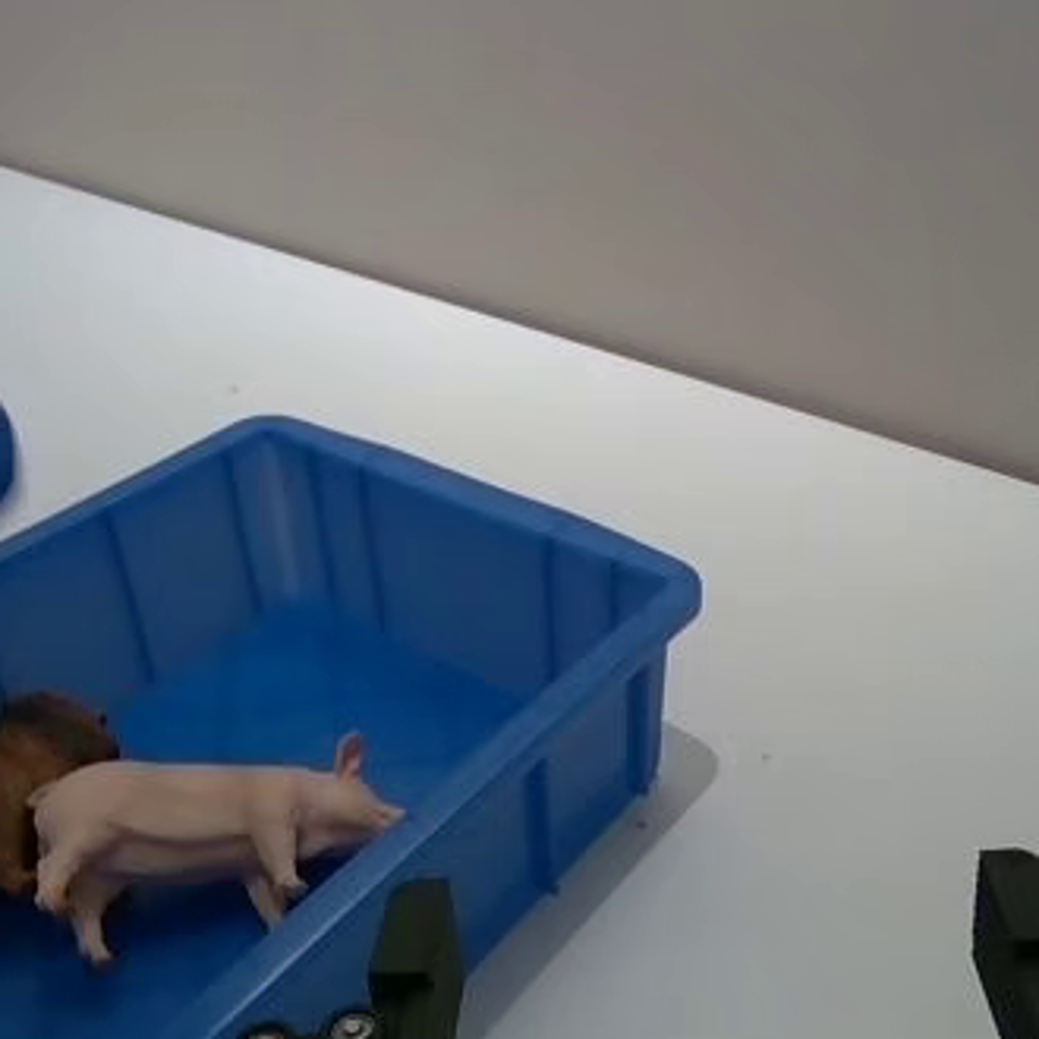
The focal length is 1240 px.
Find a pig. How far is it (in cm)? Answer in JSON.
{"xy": [124, 820], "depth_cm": 31.0}
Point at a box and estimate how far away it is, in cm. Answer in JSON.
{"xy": [221, 628], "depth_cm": 42.0}
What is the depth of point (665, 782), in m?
0.383
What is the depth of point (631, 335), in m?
0.622
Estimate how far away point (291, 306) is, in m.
0.656
